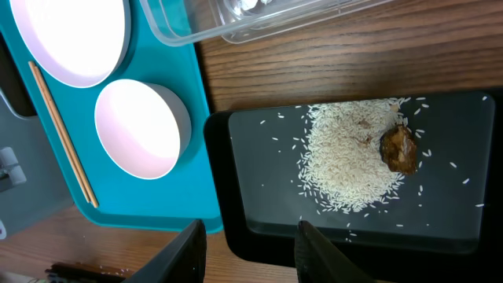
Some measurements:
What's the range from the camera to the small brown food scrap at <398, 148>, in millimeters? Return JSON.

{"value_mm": 227}

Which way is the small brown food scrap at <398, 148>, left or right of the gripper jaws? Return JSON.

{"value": "right"}

